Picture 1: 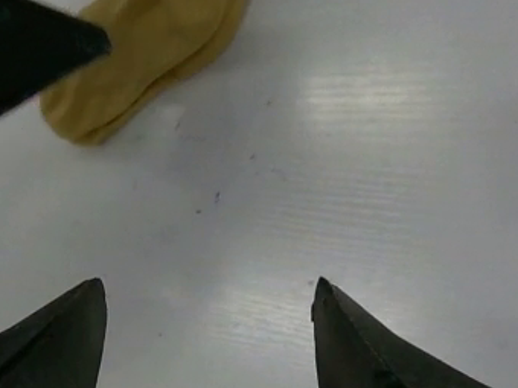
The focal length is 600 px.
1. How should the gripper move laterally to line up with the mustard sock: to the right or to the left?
Left
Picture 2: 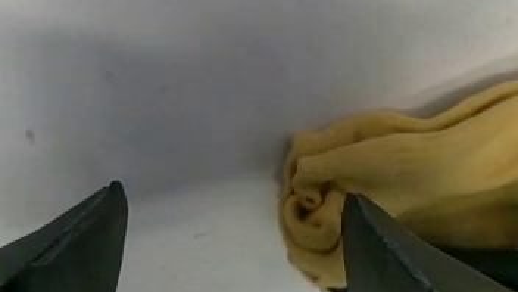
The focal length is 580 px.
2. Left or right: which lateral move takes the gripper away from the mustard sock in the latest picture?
Left
